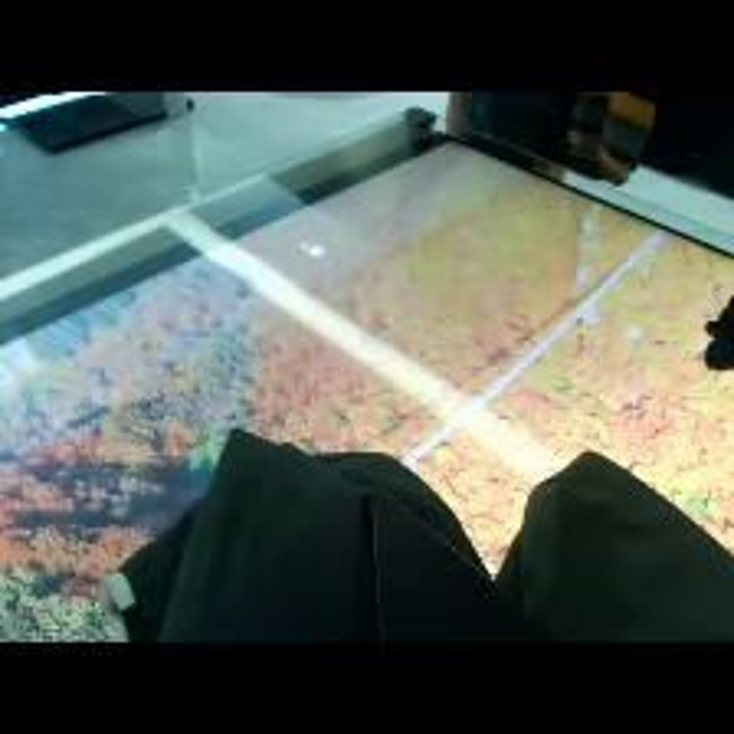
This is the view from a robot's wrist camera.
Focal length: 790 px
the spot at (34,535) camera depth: 64.1 cm.
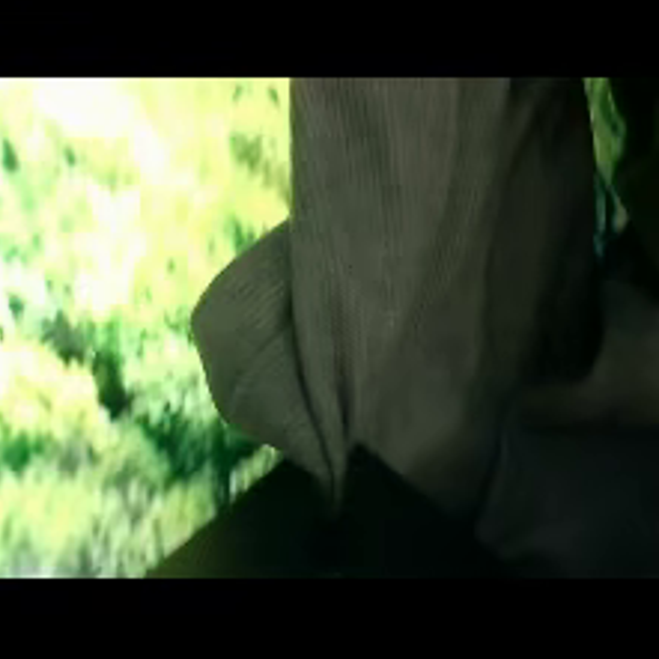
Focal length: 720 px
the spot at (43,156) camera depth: 15.3 cm.
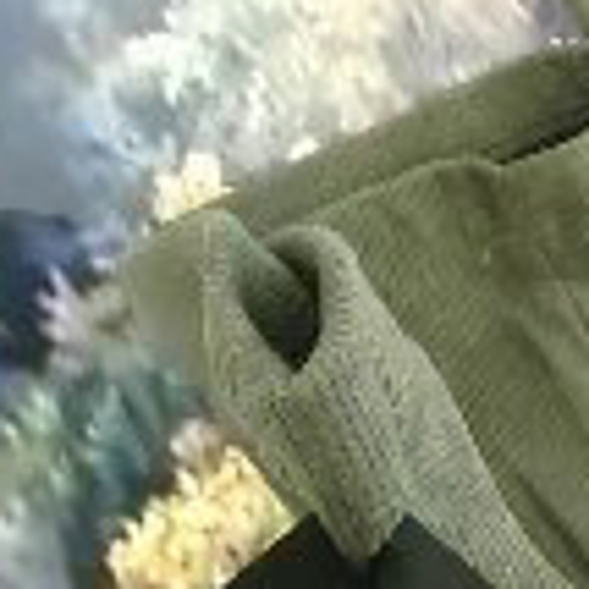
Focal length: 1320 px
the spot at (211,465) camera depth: 26.9 cm.
